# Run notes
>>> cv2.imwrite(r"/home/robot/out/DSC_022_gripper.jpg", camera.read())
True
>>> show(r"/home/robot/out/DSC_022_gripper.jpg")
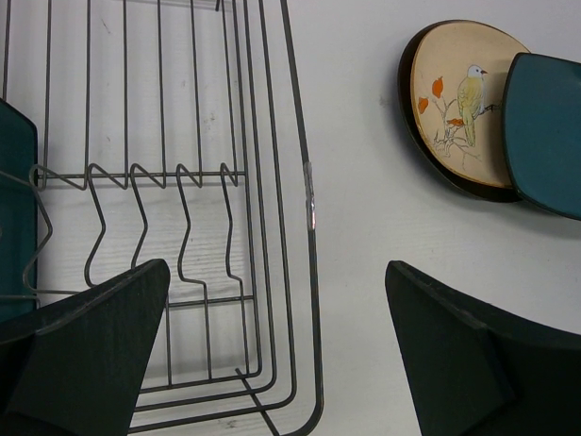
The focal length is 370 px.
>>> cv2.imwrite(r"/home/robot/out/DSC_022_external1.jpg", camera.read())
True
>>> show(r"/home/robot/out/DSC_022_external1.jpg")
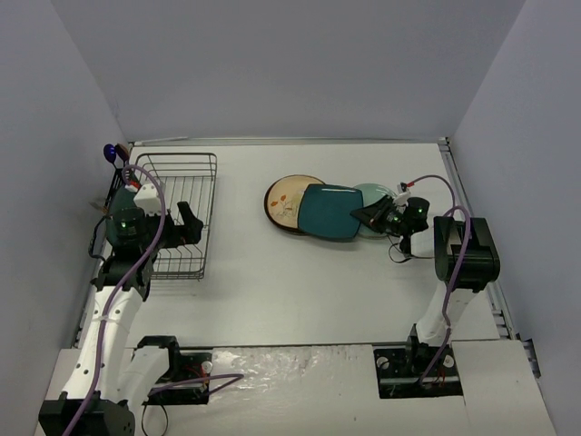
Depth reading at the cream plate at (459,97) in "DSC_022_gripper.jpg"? 0.413m
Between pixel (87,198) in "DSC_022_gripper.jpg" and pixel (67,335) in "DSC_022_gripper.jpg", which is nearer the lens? Pixel (67,335) in "DSC_022_gripper.jpg"
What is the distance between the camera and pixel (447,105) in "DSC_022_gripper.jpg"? 0.405m
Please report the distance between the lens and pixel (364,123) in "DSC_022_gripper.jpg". 0.397m
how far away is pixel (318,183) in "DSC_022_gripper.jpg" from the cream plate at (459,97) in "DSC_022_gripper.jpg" 0.196m
